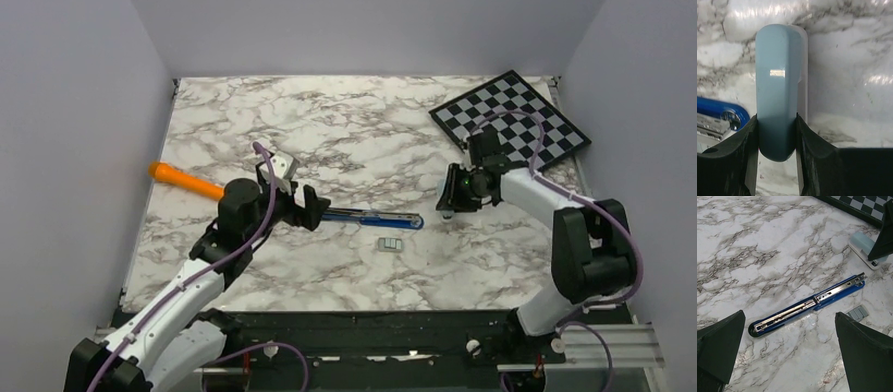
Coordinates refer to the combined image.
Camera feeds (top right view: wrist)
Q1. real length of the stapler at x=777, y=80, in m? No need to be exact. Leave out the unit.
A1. 0.10

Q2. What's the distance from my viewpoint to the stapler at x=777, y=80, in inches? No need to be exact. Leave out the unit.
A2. 4

